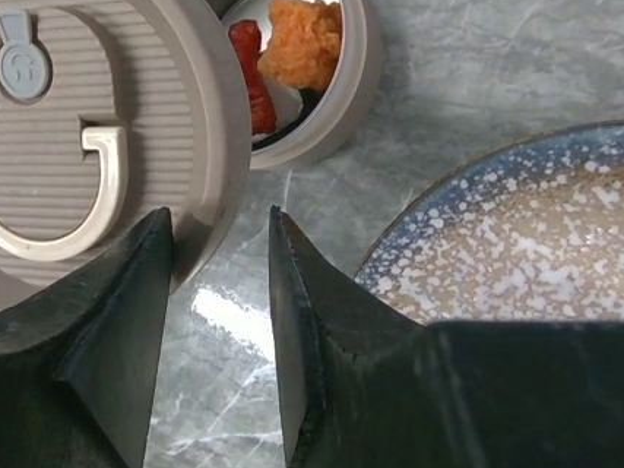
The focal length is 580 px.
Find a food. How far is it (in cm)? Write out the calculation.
Pixel: (301, 56)
Edges: (293, 87), (310, 3)
Size in the image = sqrt((310 - 293)^2 + (87 - 3)^2) = 86 px
Physical size: about 3.8 cm
Depth = focal length * physical size / size in the image = 580 * 3.8 / 86 = 25.6 cm
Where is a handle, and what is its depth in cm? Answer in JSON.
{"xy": [103, 139], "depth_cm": 14.8}
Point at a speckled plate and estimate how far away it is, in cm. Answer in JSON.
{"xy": [570, 224], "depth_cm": 23.9}
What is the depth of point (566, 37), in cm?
25.5
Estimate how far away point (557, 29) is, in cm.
25.7
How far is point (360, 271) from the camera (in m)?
0.269
